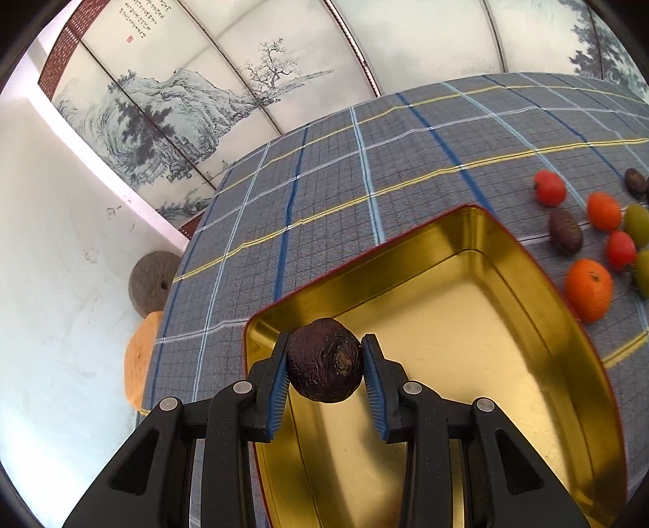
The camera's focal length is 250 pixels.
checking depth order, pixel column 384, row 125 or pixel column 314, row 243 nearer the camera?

pixel column 314, row 243

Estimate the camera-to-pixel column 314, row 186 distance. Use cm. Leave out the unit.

31.2

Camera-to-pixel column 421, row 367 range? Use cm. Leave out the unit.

14.2

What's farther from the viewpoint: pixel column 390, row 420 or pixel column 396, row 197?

pixel column 396, row 197

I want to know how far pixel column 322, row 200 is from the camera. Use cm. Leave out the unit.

28.5

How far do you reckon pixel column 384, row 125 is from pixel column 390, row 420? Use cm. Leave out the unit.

38.8

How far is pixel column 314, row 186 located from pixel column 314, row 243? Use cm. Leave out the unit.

10.4

